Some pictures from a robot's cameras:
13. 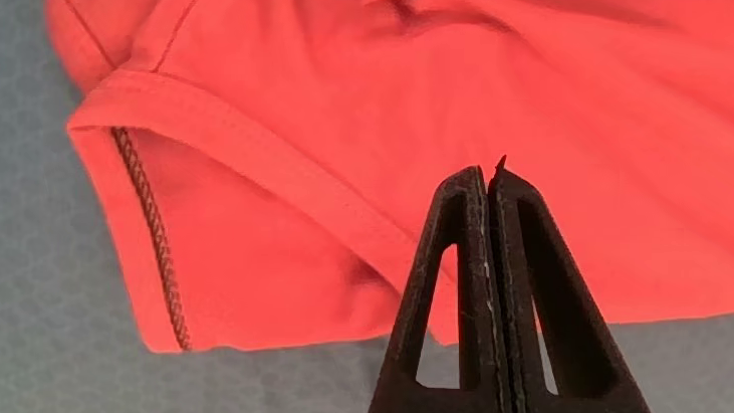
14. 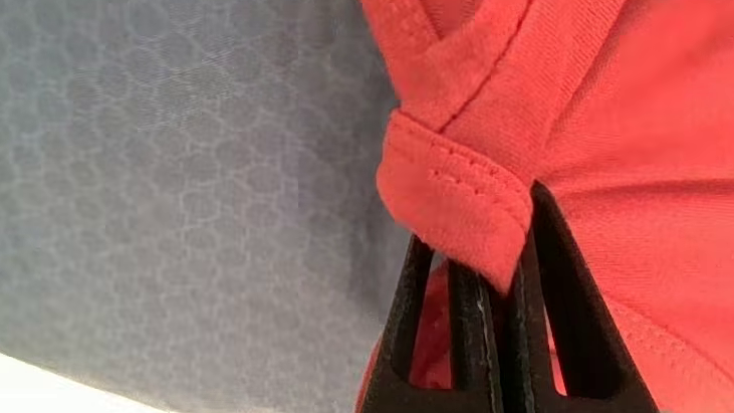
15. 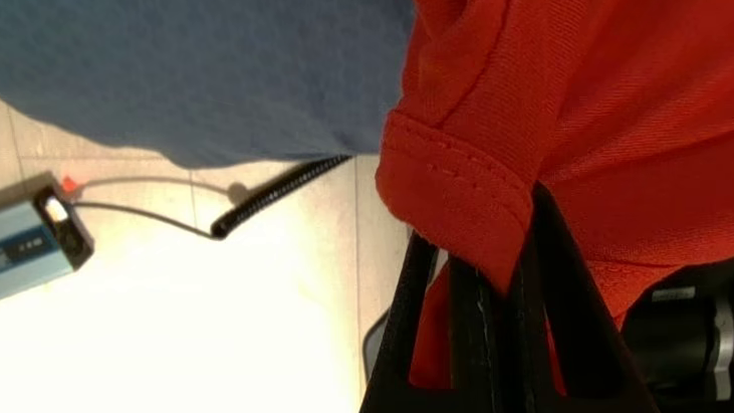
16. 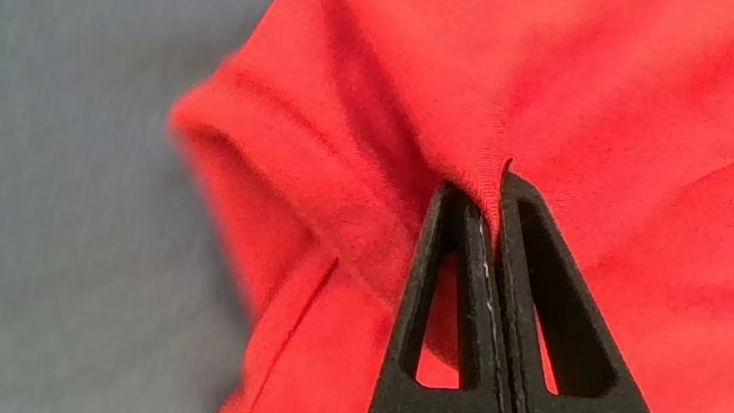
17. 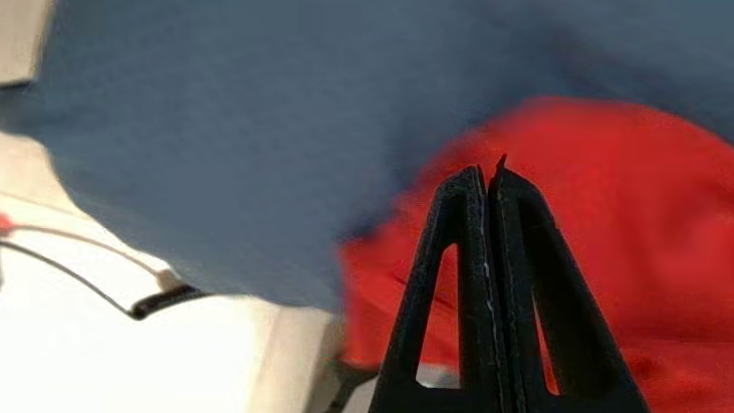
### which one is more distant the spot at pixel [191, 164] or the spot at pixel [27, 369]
the spot at pixel [27, 369]

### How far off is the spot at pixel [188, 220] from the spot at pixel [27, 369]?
72.8 centimetres

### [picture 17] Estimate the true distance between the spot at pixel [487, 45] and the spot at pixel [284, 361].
74.5 centimetres

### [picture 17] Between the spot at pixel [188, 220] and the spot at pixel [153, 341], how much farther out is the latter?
60.7 centimetres

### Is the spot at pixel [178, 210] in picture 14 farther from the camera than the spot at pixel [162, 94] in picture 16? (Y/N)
N

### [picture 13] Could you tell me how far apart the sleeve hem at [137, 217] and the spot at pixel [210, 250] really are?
2.2 centimetres

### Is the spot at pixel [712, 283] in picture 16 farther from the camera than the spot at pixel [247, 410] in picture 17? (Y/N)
N

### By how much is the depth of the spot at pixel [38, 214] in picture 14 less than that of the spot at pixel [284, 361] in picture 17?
74.5 centimetres

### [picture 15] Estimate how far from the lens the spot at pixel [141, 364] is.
92.6 centimetres

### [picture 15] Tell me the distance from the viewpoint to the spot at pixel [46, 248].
82.8 centimetres

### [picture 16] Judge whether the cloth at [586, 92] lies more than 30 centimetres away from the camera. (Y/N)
N

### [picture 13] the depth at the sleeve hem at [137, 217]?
18.8 centimetres

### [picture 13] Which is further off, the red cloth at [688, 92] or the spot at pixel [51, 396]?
the spot at pixel [51, 396]

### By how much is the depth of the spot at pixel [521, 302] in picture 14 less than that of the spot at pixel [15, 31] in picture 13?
9.7 centimetres

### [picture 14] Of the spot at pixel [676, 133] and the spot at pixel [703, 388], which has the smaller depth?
the spot at pixel [676, 133]

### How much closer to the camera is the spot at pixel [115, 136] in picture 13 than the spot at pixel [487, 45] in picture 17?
4.1 centimetres

